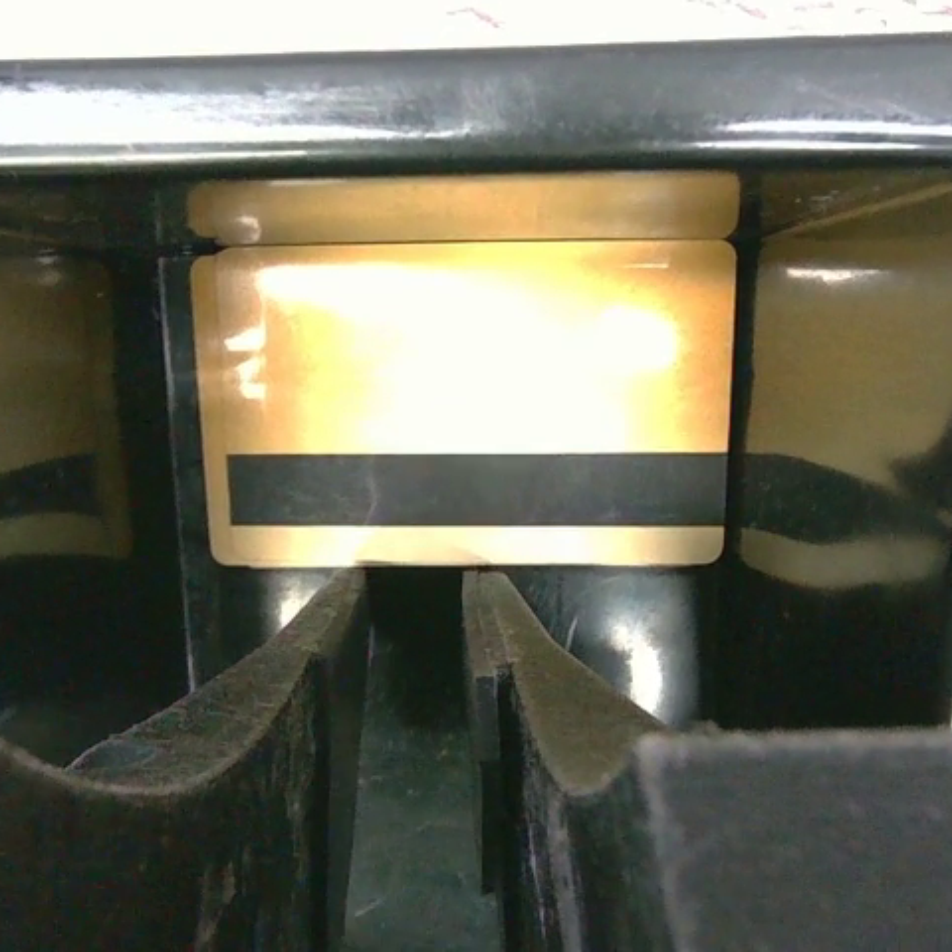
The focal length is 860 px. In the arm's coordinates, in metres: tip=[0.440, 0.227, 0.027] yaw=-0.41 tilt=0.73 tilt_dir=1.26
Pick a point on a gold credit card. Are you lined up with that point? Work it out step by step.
Gold credit card: at (465, 391)
Going straight down, the gripper lands at: (422, 576)
Error right in the image ≈ 0.008 m
Error up in the image ≈ 0.034 m
Image right, in the arm's axes = (cos(yaw), sin(yaw)) = (cos(-0.41), sin(-0.41)) = (0.917, -0.399)
Image up, in the arm's axes = (-sin(yaw), cos(yaw)) = (0.399, 0.917)
Move = error right × image right + error up × image up = 0.008 × (0.917, -0.399) + 0.034 × (0.399, 0.917) = (0.021, 0.028) m
Goal = tip + move = (0.440, 0.227) + (0.021, 0.028) = (0.461, 0.255) m
Length of the move = √(0.021² + 0.028²) = 0.035 m
Lined up (within 0.02 m)? 0.035 ≥ 0.02, so no
